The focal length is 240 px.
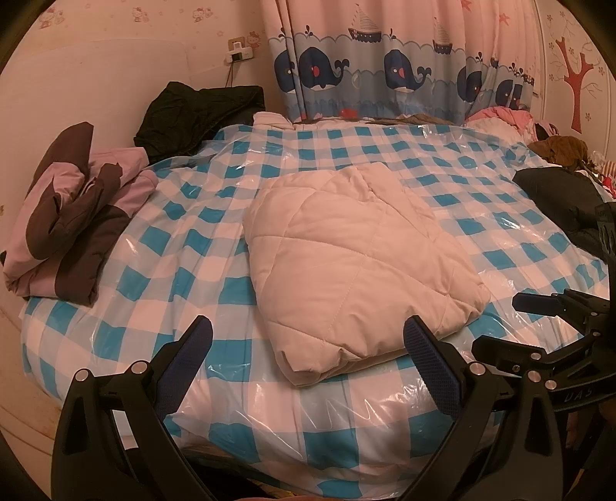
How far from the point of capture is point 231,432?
0.623 feet

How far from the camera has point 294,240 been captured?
0.906ft

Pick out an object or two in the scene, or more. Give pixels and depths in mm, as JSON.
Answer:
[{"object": "whale-print curtain", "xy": [385, 69], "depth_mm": 795}, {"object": "bed", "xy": [184, 246], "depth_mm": 397}, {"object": "cream quilted padded jacket", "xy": [357, 262], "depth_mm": 239}]

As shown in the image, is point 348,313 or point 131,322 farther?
point 131,322

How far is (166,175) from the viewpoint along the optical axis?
0.516 m

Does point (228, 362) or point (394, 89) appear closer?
point (228, 362)

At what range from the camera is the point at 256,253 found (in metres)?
0.301

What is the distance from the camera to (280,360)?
0.210 metres

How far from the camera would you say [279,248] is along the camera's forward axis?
0.915 feet

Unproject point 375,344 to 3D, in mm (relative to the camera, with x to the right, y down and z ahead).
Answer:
(64, 83, 200)

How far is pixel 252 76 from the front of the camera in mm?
925

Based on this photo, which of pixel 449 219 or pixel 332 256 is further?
pixel 449 219

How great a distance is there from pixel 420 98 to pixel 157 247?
1.205 meters

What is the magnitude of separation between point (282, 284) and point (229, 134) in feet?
2.232

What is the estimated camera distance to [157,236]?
0.389 metres

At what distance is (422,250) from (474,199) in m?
0.397

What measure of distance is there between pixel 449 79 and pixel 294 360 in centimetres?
132.7

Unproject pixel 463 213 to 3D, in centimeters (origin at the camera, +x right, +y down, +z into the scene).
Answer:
(36.1, -8.9, 45.7)
